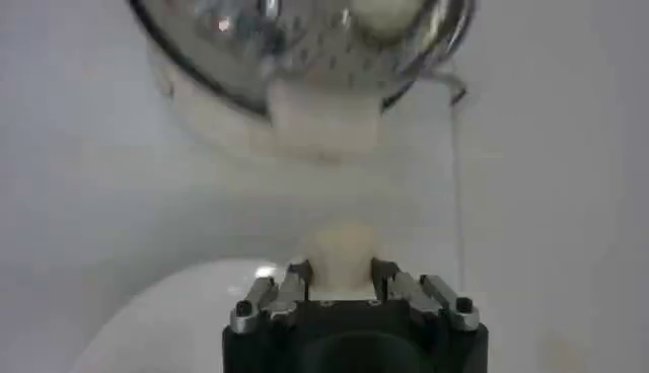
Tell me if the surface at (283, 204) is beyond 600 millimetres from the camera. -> No
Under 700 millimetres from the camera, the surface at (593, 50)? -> Yes
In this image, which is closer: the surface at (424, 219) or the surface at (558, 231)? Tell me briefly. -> The surface at (558, 231) is nearer.
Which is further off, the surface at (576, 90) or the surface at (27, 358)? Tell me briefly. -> The more distant is the surface at (576, 90).
